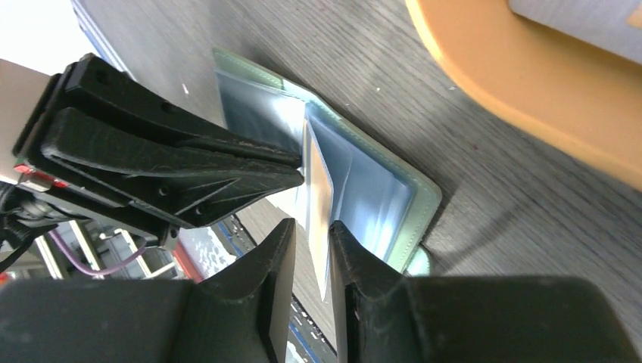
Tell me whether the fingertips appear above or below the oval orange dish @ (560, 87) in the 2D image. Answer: below
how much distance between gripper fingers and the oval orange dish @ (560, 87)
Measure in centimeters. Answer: 10.7 cm
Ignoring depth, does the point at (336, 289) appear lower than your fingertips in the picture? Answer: yes
